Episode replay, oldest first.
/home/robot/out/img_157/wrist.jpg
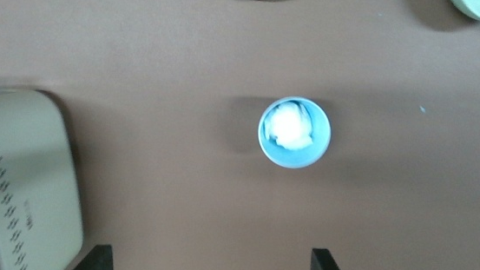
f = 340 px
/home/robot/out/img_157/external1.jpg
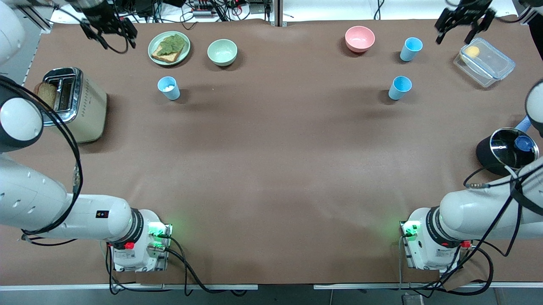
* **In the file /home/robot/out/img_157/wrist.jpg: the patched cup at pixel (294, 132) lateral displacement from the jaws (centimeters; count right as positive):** 8
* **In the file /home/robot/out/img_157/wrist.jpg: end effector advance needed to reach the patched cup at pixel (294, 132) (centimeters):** 26
